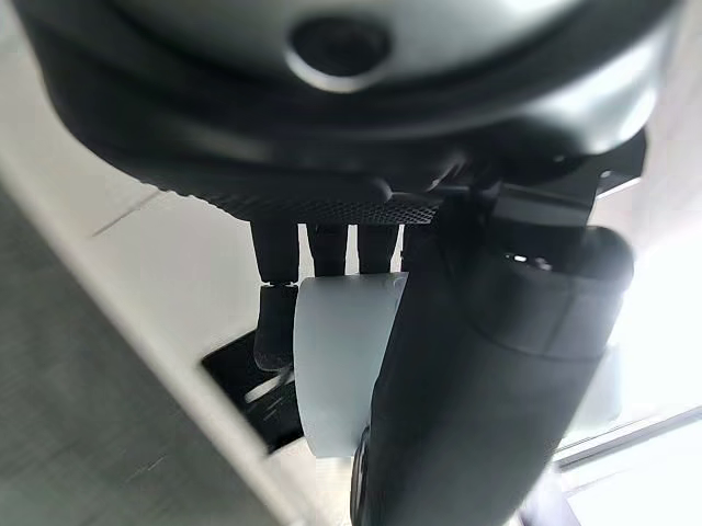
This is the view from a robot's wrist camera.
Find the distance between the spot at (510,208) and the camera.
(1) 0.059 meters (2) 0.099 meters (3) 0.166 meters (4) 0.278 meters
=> (1)
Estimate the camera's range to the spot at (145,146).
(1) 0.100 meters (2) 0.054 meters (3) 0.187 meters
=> (2)
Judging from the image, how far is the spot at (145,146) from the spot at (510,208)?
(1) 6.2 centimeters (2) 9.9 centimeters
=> (1)
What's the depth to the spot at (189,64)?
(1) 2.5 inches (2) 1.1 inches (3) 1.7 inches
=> (3)
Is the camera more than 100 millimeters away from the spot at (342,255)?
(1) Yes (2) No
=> (1)
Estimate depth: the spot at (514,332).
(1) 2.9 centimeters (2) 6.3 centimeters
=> (2)
